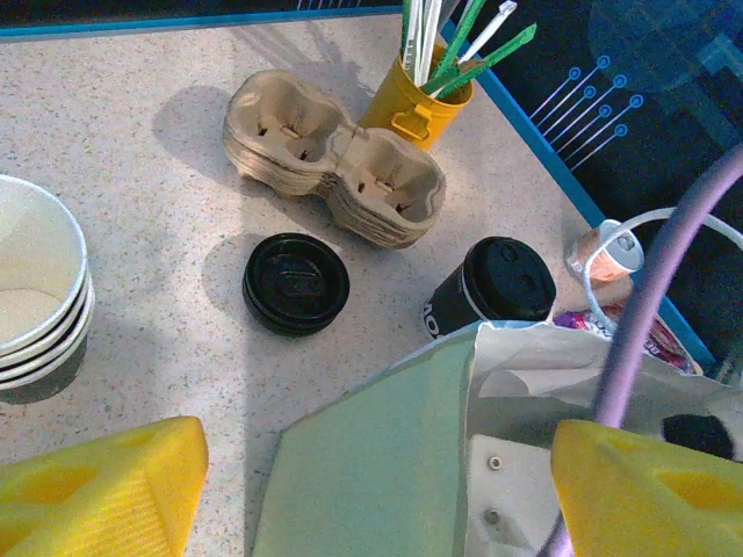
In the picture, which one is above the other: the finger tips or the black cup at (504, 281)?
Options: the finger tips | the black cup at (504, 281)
the black cup at (504, 281)
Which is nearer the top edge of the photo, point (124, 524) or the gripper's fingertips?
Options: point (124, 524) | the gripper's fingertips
the gripper's fingertips
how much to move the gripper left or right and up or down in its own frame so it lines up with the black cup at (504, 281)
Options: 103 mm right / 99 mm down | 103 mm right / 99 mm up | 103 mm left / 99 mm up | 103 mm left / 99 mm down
103 mm right / 99 mm down
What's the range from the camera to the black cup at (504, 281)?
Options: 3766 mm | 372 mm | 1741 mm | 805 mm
372 mm
